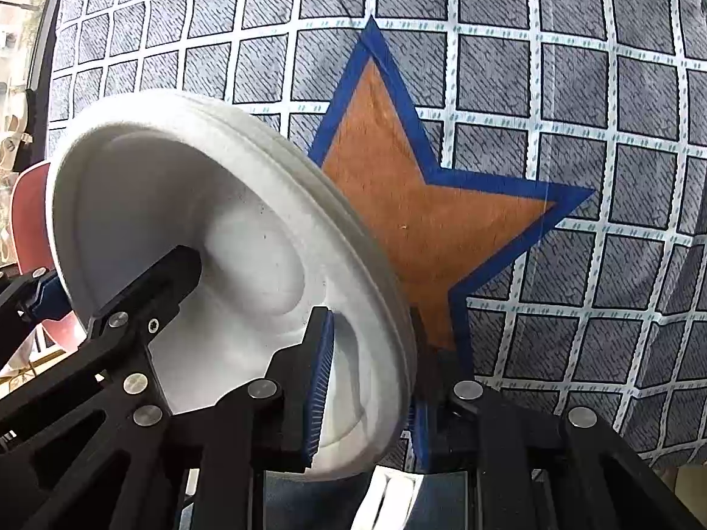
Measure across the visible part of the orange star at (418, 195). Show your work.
Physical span ≈ 11.0 cm
Endpoints: (322, 121), (508, 265)
Span in pixels = sqrt((508 - 322)^2 + (265 - 121)^2) = 235 px
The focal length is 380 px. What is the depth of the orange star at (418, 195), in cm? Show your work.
Depth = focal length * physical span / span in pixels = 380 * 11.0 / 235 = 17.8 cm
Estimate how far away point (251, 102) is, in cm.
18.3
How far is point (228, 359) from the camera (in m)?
0.162
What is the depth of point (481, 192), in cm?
16.2
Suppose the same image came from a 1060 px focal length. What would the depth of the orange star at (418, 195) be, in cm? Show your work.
Depth = focal length * physical span / span in pixels = 1060 * 11.0 / 235 = 49.6 cm
